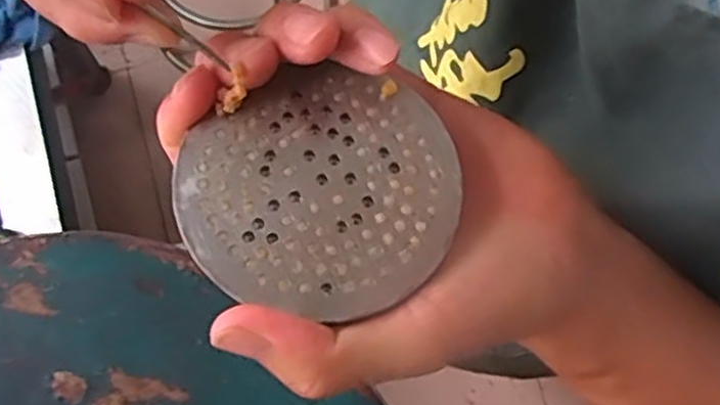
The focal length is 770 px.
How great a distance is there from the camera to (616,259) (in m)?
0.260

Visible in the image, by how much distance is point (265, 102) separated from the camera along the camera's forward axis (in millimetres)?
236

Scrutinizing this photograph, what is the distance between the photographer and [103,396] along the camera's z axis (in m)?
0.281

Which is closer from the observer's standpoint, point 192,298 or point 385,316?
point 385,316

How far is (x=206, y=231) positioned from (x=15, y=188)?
81.0cm

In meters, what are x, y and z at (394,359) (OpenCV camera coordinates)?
(0.009, 0.044, 0.216)

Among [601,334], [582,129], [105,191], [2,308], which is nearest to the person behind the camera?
[601,334]

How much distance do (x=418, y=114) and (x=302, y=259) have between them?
2.35 inches

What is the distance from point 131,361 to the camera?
0.935ft

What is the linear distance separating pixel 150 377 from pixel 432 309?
123mm

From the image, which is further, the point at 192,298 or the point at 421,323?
the point at 192,298

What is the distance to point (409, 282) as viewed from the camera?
218mm

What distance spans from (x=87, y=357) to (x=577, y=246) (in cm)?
18.0

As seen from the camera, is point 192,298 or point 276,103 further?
point 192,298

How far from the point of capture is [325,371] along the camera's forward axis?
0.681ft

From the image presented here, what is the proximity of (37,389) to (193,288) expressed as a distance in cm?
6.7

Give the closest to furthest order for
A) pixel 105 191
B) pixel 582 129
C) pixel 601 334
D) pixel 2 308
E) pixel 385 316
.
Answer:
pixel 385 316
pixel 601 334
pixel 2 308
pixel 582 129
pixel 105 191

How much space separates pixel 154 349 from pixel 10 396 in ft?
0.179

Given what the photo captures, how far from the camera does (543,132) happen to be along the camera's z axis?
1.112 ft

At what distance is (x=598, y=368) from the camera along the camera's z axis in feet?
0.877

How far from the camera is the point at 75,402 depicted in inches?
11.01

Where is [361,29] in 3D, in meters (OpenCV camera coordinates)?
(0.000, -0.051, 0.223)

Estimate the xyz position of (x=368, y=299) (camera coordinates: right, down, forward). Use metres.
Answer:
(0.002, 0.027, 0.216)
